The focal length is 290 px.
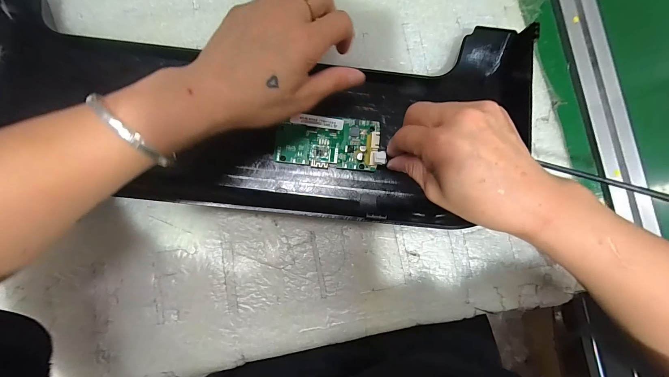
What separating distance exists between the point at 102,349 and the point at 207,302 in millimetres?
93

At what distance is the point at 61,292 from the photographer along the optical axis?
0.816ft

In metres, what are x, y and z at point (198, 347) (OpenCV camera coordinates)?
(-0.117, 0.137, 0.248)

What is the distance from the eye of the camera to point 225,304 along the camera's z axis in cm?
25.2

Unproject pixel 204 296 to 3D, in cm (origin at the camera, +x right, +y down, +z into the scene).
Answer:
(-11.4, 9.4, 25.2)

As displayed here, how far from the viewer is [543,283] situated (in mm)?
265

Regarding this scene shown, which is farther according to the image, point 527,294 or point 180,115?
point 527,294

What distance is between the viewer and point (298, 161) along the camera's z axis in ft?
0.865

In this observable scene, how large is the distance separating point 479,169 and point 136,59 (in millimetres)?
324

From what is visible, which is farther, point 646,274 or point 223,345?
point 223,345

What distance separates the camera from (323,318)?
0.828 ft

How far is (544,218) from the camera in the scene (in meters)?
0.178

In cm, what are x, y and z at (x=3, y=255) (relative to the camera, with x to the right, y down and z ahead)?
(-17.8, 3.6, 15.5)

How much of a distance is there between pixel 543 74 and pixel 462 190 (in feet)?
0.657

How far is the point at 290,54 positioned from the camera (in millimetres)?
188

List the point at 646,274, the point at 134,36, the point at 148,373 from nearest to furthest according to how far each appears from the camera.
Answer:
1. the point at 646,274
2. the point at 148,373
3. the point at 134,36

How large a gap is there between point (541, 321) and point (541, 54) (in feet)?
2.492

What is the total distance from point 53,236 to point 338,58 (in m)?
0.254

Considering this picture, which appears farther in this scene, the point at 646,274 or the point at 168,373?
the point at 168,373

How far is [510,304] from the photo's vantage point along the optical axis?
264 mm

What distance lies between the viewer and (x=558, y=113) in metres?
0.293

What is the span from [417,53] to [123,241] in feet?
1.078

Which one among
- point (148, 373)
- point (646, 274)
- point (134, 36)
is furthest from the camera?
point (134, 36)
